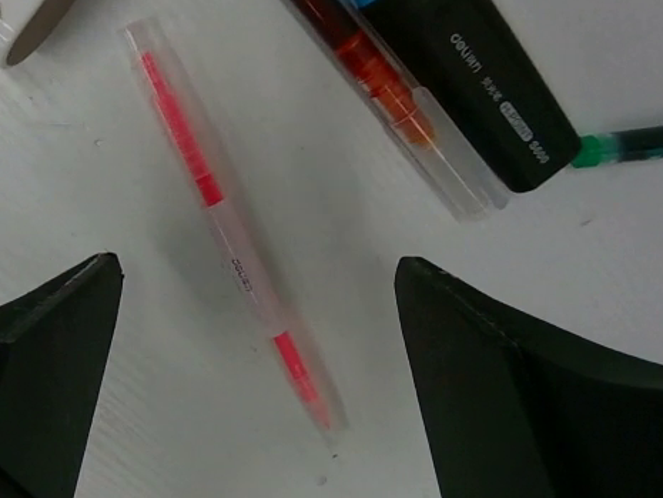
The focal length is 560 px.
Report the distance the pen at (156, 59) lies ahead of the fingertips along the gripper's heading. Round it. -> around 4 cm
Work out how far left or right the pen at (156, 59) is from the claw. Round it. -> 3 cm left
